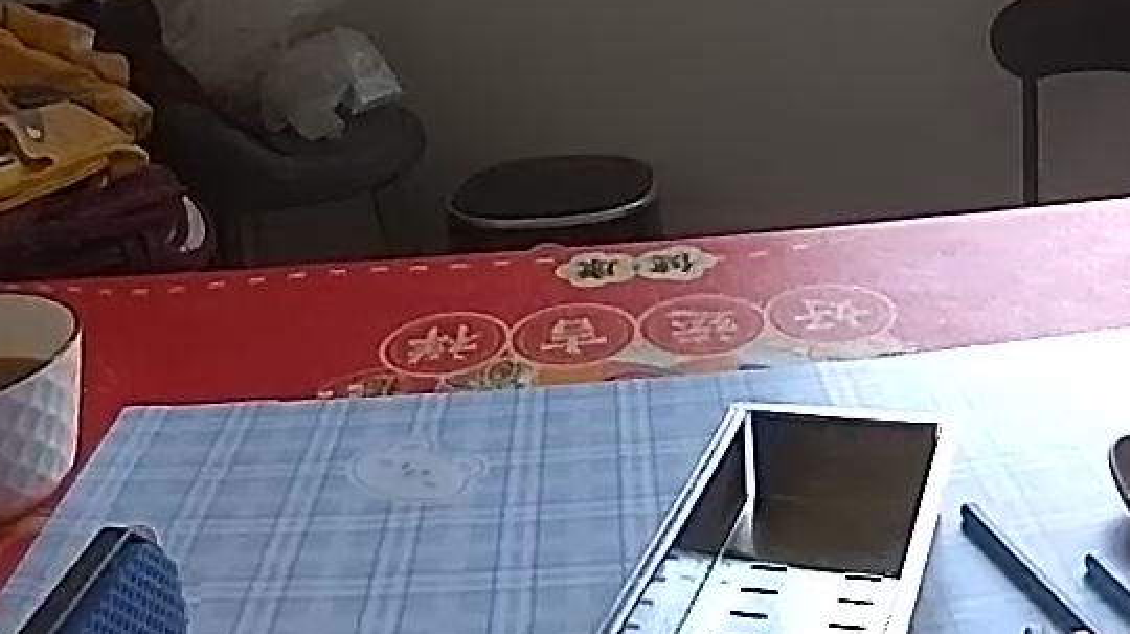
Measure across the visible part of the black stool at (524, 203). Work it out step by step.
True span ≈ 22.8 cm
Endpoints: (448, 210), (655, 193)
Apparent span = √((655 − 448)² + (210 − 193)²) = 208 px
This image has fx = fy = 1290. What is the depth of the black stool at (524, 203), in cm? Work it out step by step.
Distance = focal length × true span / apparent span = 1290 × 22.8 / 208 = 141.4 cm
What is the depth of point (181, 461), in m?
0.590
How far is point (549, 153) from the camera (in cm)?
157.4
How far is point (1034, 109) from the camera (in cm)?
154.7
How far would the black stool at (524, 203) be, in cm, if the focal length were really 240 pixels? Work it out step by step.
Distance = focal length × true span / apparent span = 240 × 22.8 / 208 = 26.3 cm
